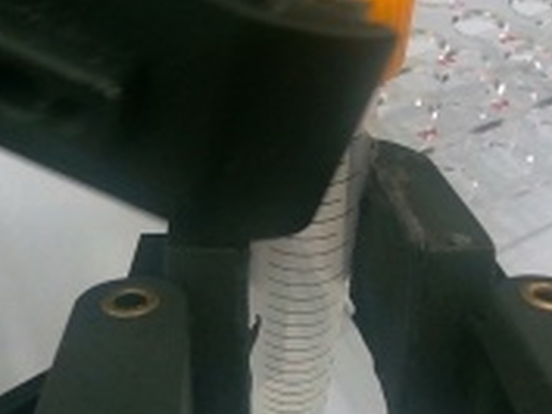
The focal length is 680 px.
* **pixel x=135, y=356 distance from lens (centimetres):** 6
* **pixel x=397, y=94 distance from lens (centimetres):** 19
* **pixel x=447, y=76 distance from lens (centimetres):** 20
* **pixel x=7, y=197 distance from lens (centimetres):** 26
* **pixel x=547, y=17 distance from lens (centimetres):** 22
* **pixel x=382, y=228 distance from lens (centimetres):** 9
